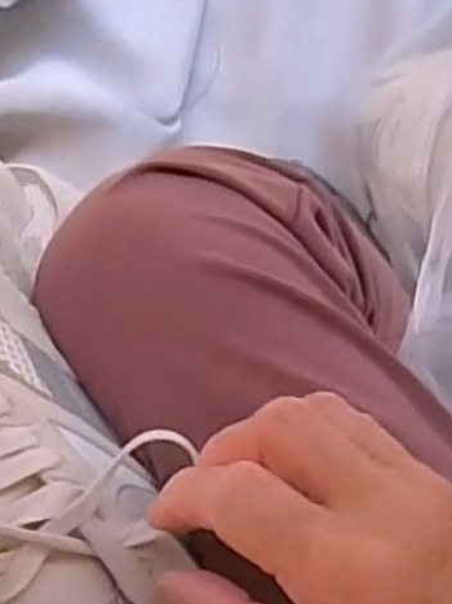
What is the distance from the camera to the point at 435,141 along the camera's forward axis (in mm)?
668

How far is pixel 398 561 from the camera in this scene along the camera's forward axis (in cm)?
22.4

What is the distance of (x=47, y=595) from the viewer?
281 mm

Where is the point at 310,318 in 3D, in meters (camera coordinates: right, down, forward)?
(0.030, 0.007, 0.335)

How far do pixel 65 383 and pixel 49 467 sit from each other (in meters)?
0.046

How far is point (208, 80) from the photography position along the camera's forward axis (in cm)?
80.5

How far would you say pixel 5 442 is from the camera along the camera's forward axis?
0.947 ft

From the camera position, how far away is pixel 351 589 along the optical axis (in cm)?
22.1

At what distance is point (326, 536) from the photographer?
8.82 inches

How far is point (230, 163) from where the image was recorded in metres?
0.368

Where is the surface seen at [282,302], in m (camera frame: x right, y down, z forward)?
(0.019, 0.001, 0.332)

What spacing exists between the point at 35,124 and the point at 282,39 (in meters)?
0.220

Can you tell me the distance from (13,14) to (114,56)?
0.288 feet

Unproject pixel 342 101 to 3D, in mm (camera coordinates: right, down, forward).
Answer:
(91, -156, 777)

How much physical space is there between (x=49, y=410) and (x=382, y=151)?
1.450 ft

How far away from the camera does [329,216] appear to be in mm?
398
